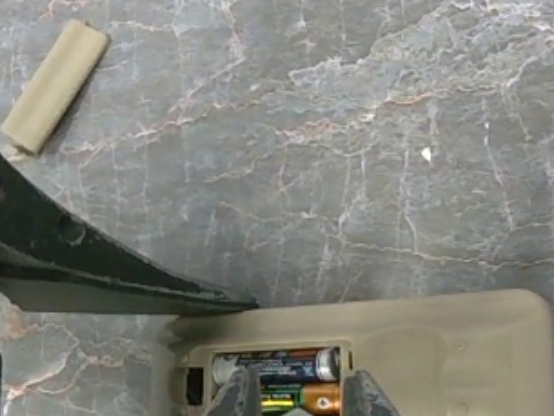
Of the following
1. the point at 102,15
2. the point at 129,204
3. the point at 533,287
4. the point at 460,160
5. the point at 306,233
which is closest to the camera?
the point at 533,287

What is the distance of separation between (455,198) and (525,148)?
0.026m

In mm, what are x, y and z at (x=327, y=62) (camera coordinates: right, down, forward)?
(18, -49, 276)

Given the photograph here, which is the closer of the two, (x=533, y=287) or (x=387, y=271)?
(x=533, y=287)

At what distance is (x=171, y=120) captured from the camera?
30.4 centimetres

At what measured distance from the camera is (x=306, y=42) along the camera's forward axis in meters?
0.282

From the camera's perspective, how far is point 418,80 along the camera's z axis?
0.257m

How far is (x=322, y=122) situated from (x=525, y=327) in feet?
0.340

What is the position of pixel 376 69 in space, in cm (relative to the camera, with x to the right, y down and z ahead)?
(3.4, -4.5, 26.6)

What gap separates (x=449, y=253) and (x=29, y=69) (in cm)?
20.6

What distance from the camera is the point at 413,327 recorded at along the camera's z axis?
217 mm

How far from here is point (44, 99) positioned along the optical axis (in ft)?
1.079

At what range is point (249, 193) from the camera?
0.916ft

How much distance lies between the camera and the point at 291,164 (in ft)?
0.897

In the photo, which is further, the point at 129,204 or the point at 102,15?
the point at 102,15

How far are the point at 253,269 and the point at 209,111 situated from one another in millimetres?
64

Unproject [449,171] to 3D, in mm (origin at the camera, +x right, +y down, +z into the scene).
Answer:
(54, -11, 244)

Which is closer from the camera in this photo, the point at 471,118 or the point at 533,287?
the point at 533,287

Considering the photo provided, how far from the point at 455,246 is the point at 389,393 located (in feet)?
0.171

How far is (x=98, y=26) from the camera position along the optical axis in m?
0.334

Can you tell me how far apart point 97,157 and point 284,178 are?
0.087 metres

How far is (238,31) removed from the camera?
0.978 feet

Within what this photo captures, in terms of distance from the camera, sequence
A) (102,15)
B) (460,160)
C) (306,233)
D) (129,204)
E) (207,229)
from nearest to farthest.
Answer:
(460,160)
(306,233)
(207,229)
(129,204)
(102,15)
